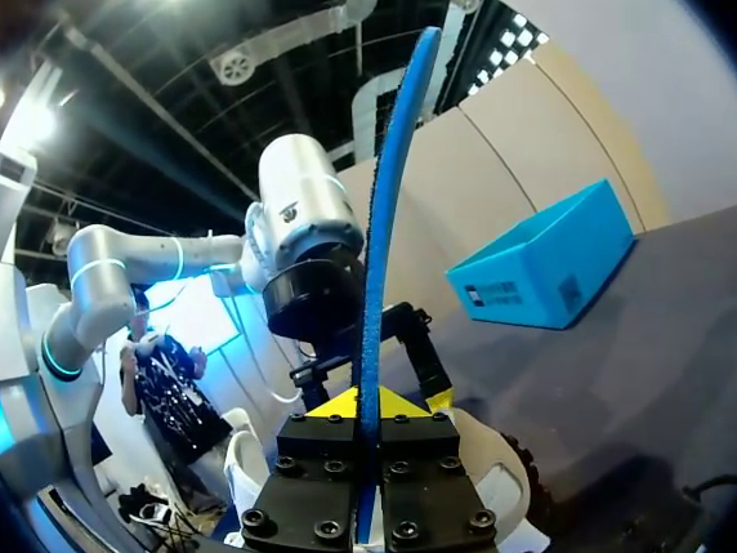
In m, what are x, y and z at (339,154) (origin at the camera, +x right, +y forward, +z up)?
(-0.672, 5.840, 2.855)

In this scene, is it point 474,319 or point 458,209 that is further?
point 458,209

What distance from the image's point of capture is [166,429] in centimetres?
91.7

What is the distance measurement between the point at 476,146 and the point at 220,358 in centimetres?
246.0

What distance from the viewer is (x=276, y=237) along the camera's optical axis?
0.822ft

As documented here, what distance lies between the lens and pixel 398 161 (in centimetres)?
7.8

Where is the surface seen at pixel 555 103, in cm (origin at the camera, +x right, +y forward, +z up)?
(140.6, 136.7, 133.0)

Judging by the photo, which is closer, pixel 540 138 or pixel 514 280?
pixel 514 280

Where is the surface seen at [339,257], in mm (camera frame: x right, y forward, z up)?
(-25, 230, 17)

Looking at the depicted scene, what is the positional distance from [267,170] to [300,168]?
0.052 m

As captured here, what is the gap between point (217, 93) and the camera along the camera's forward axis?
3.249m

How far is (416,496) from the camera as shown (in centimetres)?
5.1

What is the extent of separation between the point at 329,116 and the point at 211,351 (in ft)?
16.836

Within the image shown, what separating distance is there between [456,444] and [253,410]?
1.912m

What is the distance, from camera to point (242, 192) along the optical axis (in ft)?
18.377

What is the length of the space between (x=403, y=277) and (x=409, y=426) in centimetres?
187.2

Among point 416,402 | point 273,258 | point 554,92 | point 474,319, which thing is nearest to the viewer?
point 273,258

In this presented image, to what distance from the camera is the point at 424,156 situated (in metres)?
1.947

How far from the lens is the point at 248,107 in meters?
3.854

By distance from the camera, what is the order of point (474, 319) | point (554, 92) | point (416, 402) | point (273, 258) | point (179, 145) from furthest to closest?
point (179, 145), point (554, 92), point (474, 319), point (416, 402), point (273, 258)

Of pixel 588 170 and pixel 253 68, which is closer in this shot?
pixel 588 170

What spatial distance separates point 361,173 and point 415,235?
0.651 meters

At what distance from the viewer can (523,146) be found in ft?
5.427
